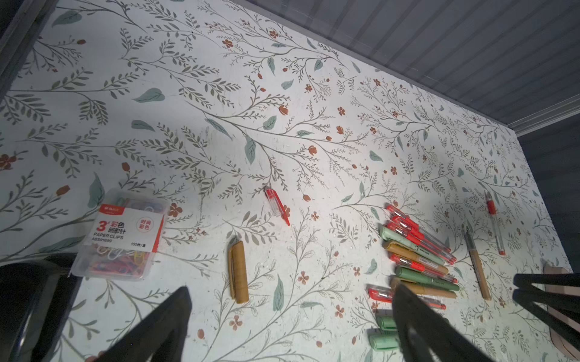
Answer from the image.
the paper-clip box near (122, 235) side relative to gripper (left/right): left
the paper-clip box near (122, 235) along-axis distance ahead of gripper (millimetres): 73
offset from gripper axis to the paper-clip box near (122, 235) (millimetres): left: 142, down: 29
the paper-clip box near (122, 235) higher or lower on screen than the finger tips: higher
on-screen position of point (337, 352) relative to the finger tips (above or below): below
